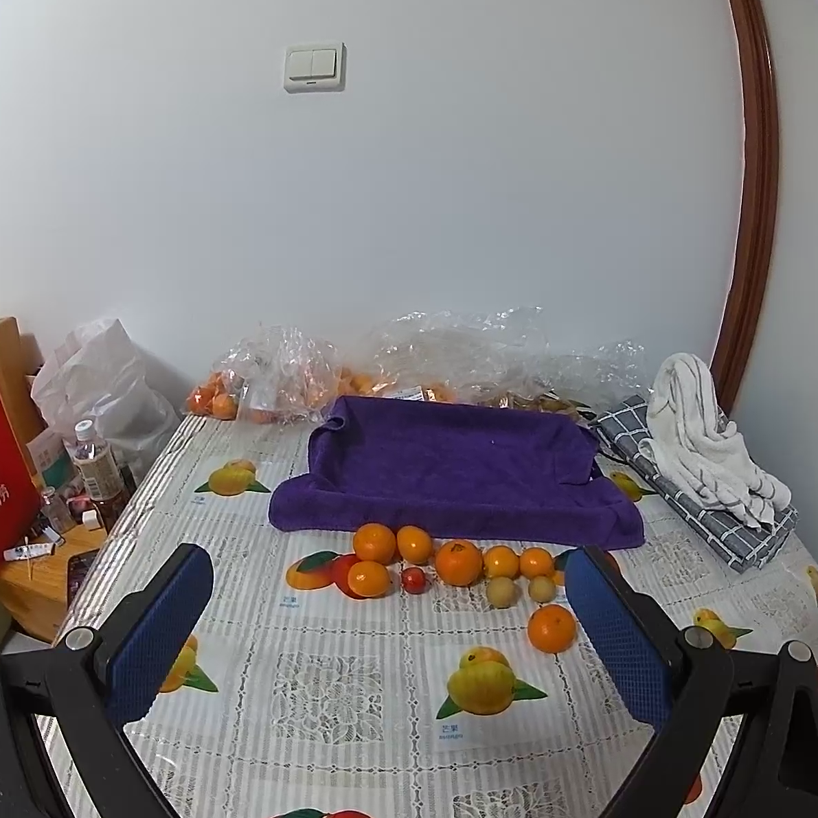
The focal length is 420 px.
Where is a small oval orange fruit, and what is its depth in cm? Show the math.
Location: (376, 543)
Endpoints: (353, 538), (396, 546)
Size in the image = sqrt((396 - 353)**2 + (546 - 538)**2) = 44 px
Physical size ~ 3.9 cm
Depth = focal length * physical size / size in the image = 420 * 3.9 / 44 = 37.2 cm
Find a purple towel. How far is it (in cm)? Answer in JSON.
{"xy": [471, 472], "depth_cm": 49.7}
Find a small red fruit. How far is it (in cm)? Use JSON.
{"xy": [414, 580], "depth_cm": 34.4}
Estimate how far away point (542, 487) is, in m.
0.475
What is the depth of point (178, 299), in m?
0.622
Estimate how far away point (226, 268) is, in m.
0.600
